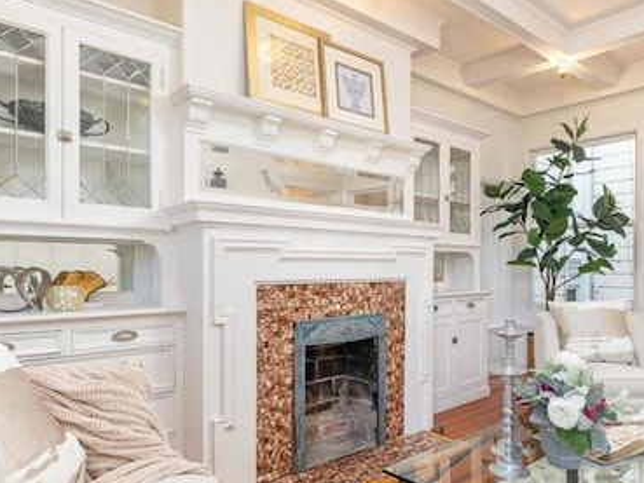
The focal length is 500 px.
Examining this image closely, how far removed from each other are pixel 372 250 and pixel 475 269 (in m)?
1.58

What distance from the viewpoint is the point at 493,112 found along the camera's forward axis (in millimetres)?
4729

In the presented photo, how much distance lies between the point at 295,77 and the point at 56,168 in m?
1.27

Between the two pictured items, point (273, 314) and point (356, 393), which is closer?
point (273, 314)

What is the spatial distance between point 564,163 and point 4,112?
12.0ft

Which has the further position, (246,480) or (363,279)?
(363,279)

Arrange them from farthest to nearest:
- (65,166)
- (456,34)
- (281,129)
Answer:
(456,34) → (281,129) → (65,166)

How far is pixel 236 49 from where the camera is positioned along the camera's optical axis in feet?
8.86

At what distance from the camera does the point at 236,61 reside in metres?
2.70

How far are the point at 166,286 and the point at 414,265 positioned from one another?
1.50m

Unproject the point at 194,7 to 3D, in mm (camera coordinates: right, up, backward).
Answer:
(-602, 1141, -2584)

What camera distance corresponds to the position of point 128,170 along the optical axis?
8.33 feet

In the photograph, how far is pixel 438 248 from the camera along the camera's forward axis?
3950 mm

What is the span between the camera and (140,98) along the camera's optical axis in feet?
8.44

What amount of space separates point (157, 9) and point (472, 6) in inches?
70.9

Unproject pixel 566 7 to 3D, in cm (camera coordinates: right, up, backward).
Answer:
(168, 160, -330)

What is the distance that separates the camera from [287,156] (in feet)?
9.23

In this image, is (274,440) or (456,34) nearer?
(274,440)

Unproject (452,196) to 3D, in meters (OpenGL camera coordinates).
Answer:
(1.09, 0.37, -4.04)

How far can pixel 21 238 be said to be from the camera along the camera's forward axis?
7.82 ft

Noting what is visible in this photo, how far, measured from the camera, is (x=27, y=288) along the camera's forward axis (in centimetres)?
238

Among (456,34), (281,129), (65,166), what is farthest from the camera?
(456,34)

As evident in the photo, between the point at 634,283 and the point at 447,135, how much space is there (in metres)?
2.10
